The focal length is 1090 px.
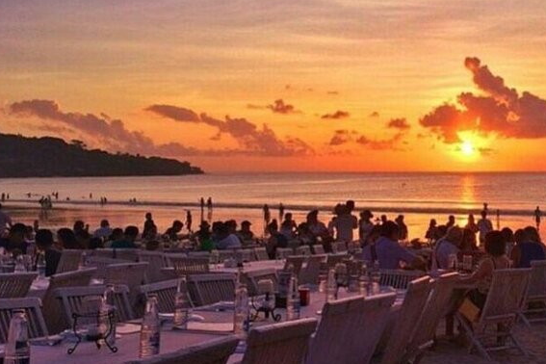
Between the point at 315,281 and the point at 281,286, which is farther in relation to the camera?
the point at 315,281

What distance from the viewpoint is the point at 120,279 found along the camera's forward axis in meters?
8.57

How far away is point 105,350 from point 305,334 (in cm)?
124

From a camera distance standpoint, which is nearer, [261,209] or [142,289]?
[142,289]

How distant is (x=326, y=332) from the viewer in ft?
15.2

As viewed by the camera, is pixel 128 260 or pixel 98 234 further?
pixel 98 234

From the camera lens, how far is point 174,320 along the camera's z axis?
5745 mm

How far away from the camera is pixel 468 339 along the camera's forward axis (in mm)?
10283

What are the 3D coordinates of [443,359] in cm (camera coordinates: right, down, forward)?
(153, 159, 980)

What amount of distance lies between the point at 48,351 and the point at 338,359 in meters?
1.29

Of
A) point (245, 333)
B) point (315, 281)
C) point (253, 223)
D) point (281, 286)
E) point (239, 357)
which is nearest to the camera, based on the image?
point (239, 357)

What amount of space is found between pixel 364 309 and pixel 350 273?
3.38m

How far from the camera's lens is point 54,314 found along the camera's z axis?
7198mm

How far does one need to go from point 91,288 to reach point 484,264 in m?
5.23

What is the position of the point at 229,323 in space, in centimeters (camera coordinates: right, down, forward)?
(-24, 77, 596)

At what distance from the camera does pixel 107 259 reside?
11.6 m

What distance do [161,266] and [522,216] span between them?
44291 mm

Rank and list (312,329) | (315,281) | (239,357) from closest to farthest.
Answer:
1. (312,329)
2. (239,357)
3. (315,281)

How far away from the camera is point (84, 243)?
50.8 ft

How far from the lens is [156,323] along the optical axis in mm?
4683

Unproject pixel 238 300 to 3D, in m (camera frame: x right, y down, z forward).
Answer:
(-0.18, 0.62, 5.68)

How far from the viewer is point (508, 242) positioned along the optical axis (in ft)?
51.8

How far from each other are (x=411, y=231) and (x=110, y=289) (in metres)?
37.6
